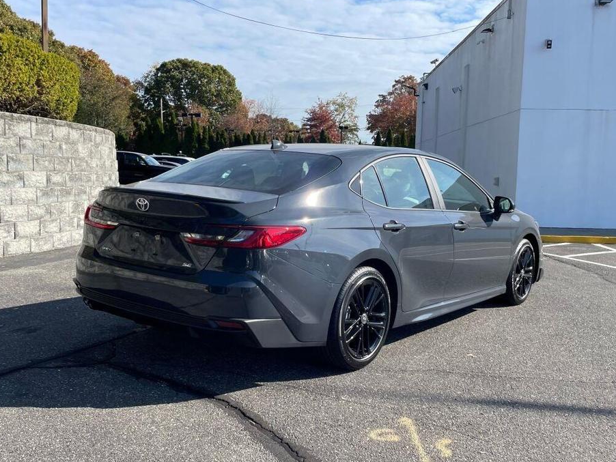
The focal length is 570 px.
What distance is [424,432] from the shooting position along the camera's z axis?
306 centimetres

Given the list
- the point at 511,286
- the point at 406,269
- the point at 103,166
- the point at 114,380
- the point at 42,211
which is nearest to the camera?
the point at 114,380

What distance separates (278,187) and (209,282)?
852 millimetres

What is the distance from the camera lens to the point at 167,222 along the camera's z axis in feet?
11.3

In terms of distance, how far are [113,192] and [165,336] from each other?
1.28m

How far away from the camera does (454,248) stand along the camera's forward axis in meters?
4.79

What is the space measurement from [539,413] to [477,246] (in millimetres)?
2015

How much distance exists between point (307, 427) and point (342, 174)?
176 cm

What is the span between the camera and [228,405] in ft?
10.9

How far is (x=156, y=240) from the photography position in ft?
11.5

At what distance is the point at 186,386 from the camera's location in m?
3.55

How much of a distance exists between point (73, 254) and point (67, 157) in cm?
169

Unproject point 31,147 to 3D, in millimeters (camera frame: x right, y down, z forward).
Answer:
(-3898, -1173, 8075)

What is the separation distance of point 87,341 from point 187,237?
5.12ft

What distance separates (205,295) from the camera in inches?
129

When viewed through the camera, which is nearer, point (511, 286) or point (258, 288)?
point (258, 288)

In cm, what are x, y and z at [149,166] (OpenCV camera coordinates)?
(-599, -245, 2163)

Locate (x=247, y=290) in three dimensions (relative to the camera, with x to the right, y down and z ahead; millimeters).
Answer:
(-341, 336, 3239)

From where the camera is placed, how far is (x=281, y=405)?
3338 millimetres

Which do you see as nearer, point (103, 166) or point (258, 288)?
point (258, 288)

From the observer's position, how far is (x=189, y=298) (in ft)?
10.9

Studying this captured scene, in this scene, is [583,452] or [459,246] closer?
[583,452]

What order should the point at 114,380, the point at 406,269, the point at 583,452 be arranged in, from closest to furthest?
the point at 583,452 → the point at 114,380 → the point at 406,269
